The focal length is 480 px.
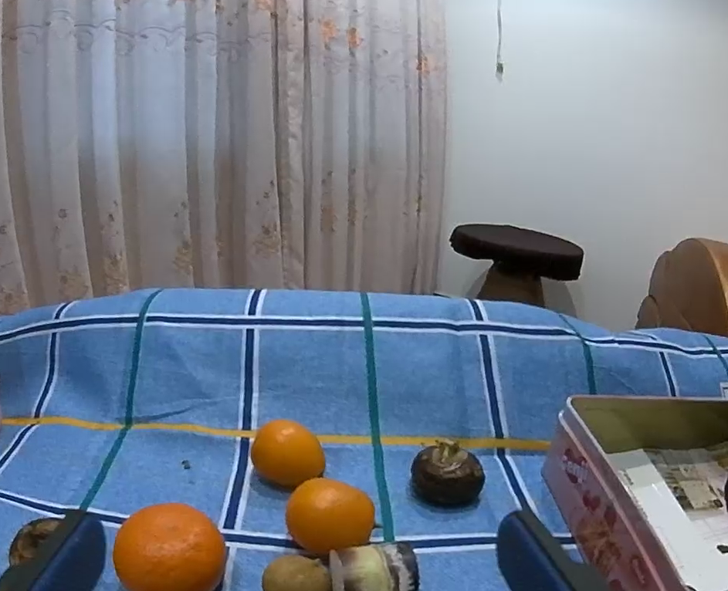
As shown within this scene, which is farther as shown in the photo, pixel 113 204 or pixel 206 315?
pixel 113 204

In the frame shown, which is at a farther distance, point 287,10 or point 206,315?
point 287,10

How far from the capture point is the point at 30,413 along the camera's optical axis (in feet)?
0.854

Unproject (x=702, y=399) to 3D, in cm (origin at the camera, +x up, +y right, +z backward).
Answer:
(-5.8, 24.2, -26.5)

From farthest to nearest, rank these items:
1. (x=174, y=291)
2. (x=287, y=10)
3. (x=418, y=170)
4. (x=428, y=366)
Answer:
(x=418, y=170), (x=287, y=10), (x=174, y=291), (x=428, y=366)

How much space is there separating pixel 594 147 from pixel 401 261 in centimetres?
118.6

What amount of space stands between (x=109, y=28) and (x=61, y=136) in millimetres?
285

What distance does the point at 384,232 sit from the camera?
2059 millimetres

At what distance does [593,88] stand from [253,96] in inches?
69.75

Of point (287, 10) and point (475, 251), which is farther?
point (475, 251)

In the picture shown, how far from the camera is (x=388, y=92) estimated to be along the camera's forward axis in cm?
190.2

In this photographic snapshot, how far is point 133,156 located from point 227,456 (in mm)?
979

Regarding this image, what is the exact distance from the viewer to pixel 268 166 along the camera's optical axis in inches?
50.00

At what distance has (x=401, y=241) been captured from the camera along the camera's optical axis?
2166mm

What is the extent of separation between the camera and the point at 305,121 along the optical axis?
1424 mm

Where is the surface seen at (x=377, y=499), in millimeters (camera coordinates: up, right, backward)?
(-104, 9, -226)

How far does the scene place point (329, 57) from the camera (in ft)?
4.921

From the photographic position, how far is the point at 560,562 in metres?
0.078

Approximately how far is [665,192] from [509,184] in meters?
0.845

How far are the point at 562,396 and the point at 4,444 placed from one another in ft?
1.222

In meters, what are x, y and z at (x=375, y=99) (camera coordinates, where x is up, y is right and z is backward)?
(0.826, 0.069, -1.871)

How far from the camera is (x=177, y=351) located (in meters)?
0.288

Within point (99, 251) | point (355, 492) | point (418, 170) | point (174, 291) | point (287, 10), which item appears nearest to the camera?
point (355, 492)
